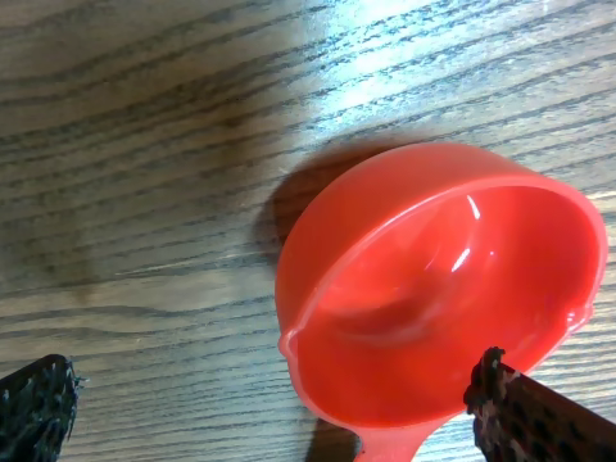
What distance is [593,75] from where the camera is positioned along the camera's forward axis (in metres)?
0.099

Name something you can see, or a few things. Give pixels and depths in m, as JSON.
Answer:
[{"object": "red cup", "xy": [444, 295], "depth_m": 0.111}]

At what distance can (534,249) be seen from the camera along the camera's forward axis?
0.321 ft

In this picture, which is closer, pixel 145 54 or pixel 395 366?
pixel 145 54

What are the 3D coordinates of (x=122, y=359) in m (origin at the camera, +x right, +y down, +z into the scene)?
(-0.053, 0.037, 0.115)

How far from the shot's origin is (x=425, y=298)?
112 mm

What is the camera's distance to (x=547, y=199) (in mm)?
87

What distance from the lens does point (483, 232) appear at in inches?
4.14

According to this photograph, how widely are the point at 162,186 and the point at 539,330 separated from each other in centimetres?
9.5

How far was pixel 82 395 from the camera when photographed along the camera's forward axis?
0.389ft

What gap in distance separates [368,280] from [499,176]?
4.5cm

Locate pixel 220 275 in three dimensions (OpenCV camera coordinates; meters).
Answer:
(-0.023, 0.012, 0.108)

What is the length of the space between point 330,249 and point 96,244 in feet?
0.201

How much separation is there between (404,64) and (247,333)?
79mm

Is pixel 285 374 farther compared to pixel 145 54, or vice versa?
pixel 285 374

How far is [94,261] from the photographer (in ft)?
0.336

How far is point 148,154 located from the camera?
0.309 ft
